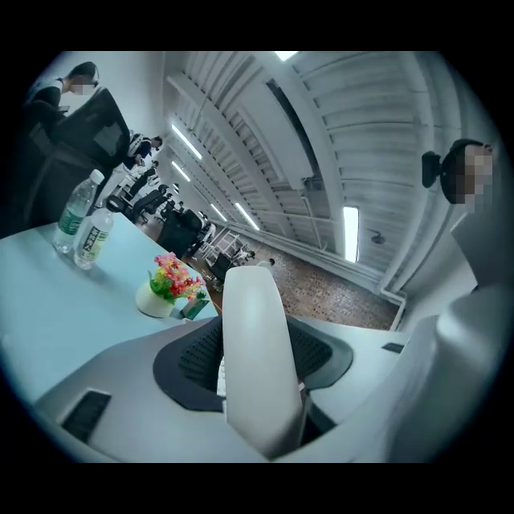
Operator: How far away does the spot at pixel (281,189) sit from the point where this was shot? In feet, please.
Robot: 8.9
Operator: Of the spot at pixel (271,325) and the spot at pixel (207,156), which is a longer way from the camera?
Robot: spot at pixel (207,156)
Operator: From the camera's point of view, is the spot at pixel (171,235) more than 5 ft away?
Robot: no
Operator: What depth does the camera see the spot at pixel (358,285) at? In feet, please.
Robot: 8.0
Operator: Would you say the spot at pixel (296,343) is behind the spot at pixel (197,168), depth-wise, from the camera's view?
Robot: no
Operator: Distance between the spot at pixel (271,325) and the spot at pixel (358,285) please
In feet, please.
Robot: 11.5
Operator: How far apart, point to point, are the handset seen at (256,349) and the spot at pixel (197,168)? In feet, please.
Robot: 18.8
